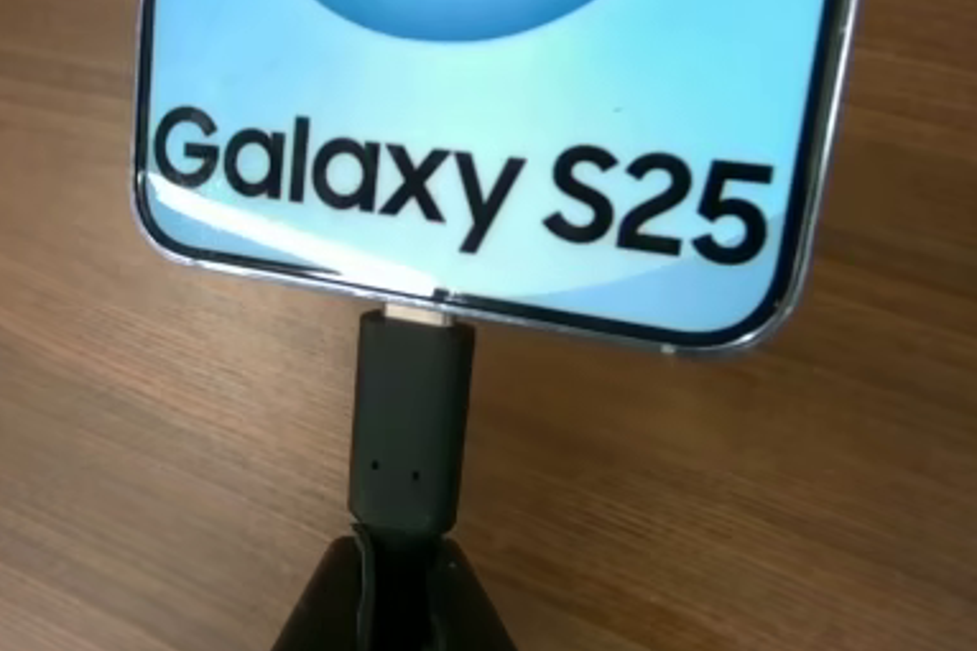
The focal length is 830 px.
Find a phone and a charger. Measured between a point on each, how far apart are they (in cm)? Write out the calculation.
Phone: at (496, 49), depth ≈ 7.6 cm
Charger: at (411, 417), depth ≈ 9.0 cm
Difference across the image ≈ 3.7 cm
Depth difference = 9.0 - 7.6 = 1.4 cm
Distance = √(difference across the image² + depth difference²) = √(3.7² + 1.4²) = 4.0 cm
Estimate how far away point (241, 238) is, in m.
0.088
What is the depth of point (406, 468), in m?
0.090
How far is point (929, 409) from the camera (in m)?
0.292
